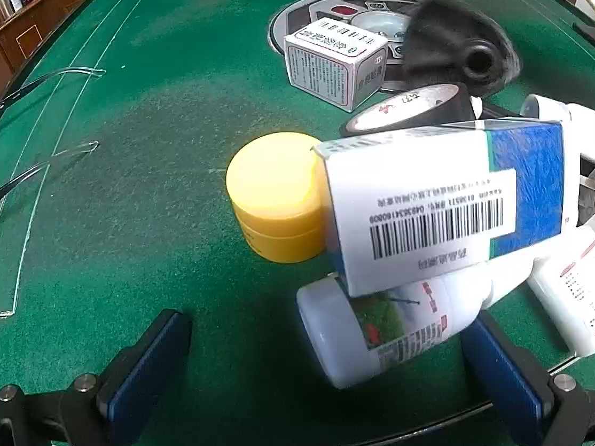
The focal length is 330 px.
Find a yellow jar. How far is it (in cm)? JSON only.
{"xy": [275, 195], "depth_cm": 10.6}
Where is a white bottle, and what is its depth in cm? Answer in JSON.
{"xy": [382, 335], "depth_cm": 8.1}
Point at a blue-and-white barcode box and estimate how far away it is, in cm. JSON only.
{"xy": [441, 200], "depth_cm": 7.3}
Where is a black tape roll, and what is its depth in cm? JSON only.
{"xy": [409, 109], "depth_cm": 12.1}
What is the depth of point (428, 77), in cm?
17.9
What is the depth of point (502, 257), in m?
0.09
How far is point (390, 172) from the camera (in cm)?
7.0
